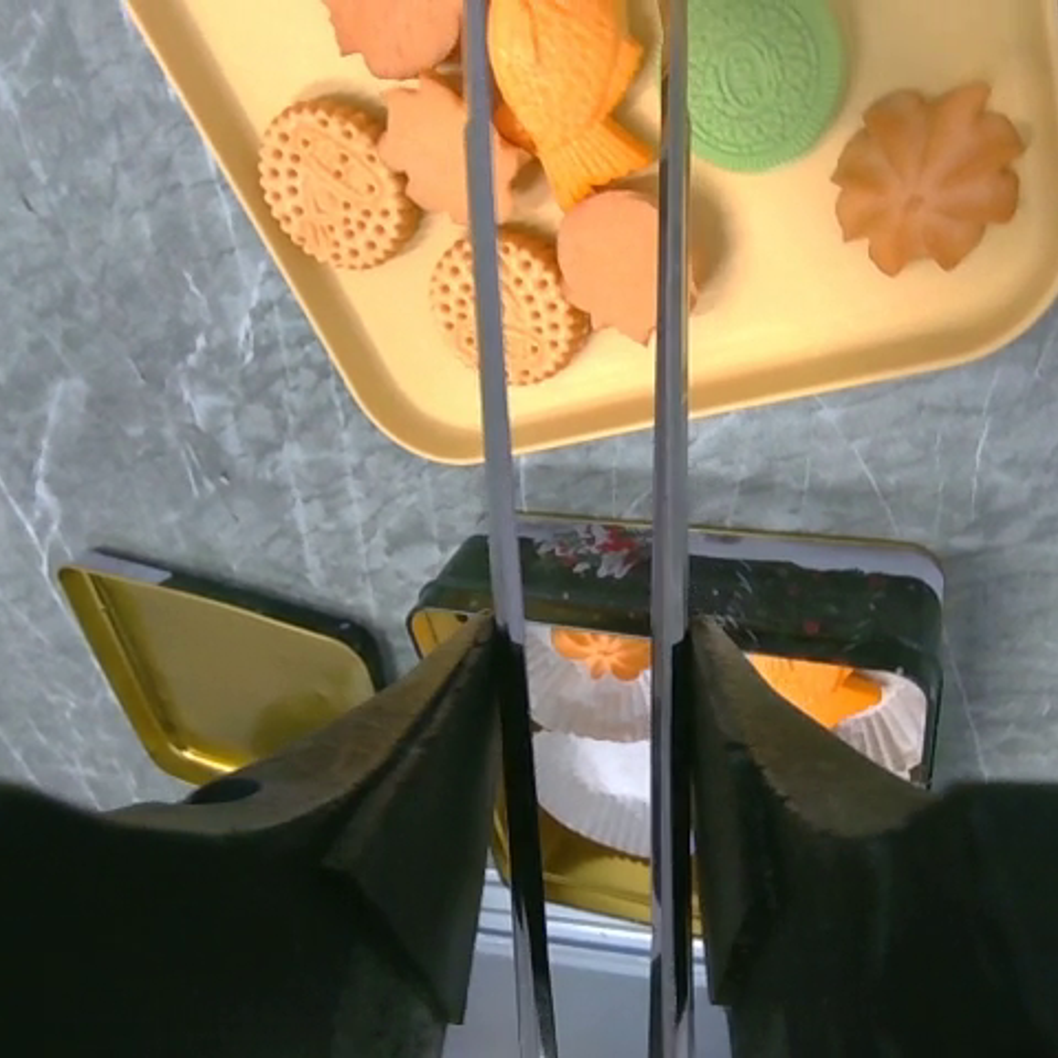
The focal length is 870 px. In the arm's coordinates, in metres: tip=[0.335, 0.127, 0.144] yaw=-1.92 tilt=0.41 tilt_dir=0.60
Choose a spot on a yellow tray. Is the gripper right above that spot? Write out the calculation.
Yellow tray: pixel (796, 318)
Spot straight below the gripper: (760, 334)
Error right in the image ≈ 0.010 m
Error up in the image ≈ 0.006 m
Image right, in the arm's axes = (cos(yaw), sin(yaw)) = (cos(-1.92), sin(-1.92)) = (-0.342, -0.940)
Image up, in the arm's axes = (-sin(yaw), cos(yaw)) = (0.940, -0.342)
Move = error right × image right + error up × image up = 0.010 × (-0.342, -0.940) + 0.006 × (0.940, -0.342) = (0.002, -0.011) m
New position = tip + move = (0.335, 0.127) + (0.002, -0.011) = (0.337, 0.116) m
Distance to move = √(0.002² + (-0.011)²) = 0.011 m
Lined up (within 0.02 m)? 0.011 < 0.02, so yes
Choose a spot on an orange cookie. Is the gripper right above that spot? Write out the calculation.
Orange cookie: pixel (336, 199)
Spot straight below the gripper: (760, 334)
Error right in the image ≈ -0.124 m
Error up in the image ≈ 0.029 m
Image right, in the arm's axes = (cos(yaw), sin(yaw)) = (cos(-1.92), sin(-1.92)) = (-0.342, -0.940)
Image up, in the arm's axes = (-sin(yaw), cos(yaw)) = (0.940, -0.342)
Move = error right × image right + error up × image up = -0.124 × (-0.342, -0.940) + 0.029 × (0.940, -0.342) = (0.070, 0.107) m
New position = tip + move = (0.335, 0.127) + (0.070, 0.107) = (0.405, 0.234) m
Distance to move = √(0.070² + 0.107²) = 0.128 m
Lined up (within 0.02 m)? 0.128 ≥ 0.02, so no
